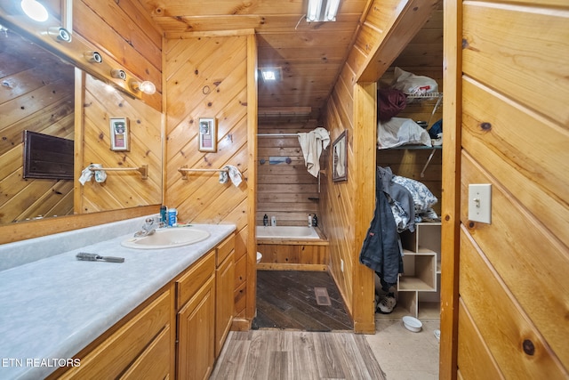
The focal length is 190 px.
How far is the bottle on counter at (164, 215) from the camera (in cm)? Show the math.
Edges: (163, 205), (164, 226)
Real size ~ 16.8 cm
Size in pixels = sqrt((164 - 163)**2 + (226 - 205)**2) = 21 px
Depth = focal length * real size / size in pixels = 190 * 16.8 / 21 = 152.0 cm
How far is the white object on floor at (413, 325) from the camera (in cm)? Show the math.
Edges: (402, 318), (422, 328)
Real size ~ 19.8 cm
Size in pixels = sqrt((422 - 402)**2 + (328 - 318)**2) = 22 px
Depth = focal length * real size / size in pixels = 190 * 19.8 / 22 = 171.0 cm
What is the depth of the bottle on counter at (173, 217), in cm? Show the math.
Edges: (172, 208), (172, 226)
Real size ~ 15.0 cm
Size in pixels = 226 - 208 = 18 px
Depth = focal length * real size / size in pixels = 190 * 15.0 / 18 = 158.3 cm
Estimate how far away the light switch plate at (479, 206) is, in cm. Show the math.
Edges: (480, 183), (479, 222)
Real size ~ 11.5 cm
Size in pixels = sqrt((480 - 479)**2 + (222 - 183)**2) = 39 px
Depth = focal length * real size / size in pixels = 190 * 11.5 / 39 = 56.0 cm
